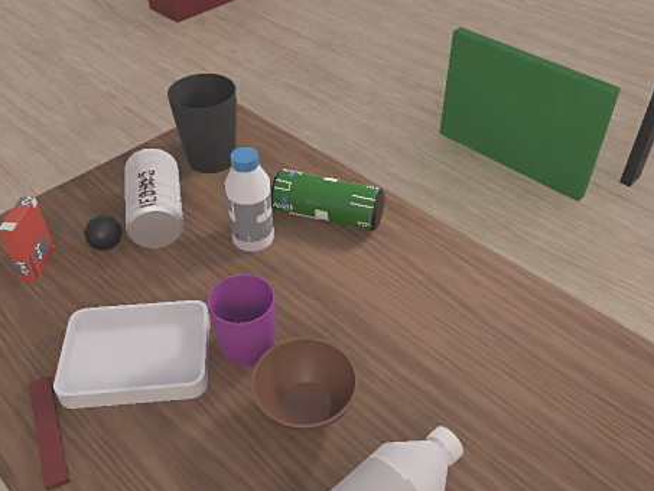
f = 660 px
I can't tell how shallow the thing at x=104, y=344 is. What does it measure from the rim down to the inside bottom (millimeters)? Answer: 17
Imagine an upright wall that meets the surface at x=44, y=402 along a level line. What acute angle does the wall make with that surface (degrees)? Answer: 89
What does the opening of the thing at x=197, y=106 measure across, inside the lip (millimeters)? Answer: 84
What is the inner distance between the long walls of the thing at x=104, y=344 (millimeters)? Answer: 100
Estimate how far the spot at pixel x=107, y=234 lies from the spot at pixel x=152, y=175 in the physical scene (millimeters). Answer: 88
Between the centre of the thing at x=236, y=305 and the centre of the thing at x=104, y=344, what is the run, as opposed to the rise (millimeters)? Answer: 111
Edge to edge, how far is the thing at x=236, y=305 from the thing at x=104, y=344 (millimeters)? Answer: 10
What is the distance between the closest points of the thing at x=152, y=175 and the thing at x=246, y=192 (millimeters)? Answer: 54
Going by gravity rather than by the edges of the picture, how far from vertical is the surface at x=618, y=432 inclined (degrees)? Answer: 90
